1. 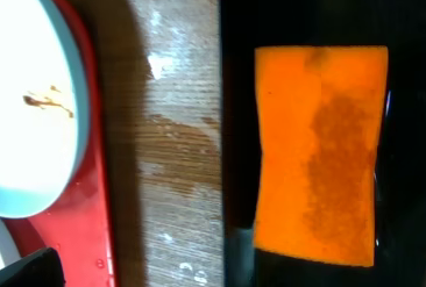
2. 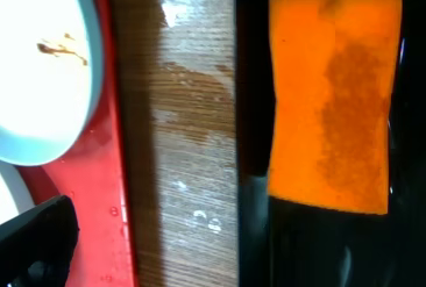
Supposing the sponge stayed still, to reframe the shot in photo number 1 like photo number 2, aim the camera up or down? down
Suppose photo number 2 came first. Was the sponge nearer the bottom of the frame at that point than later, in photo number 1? no
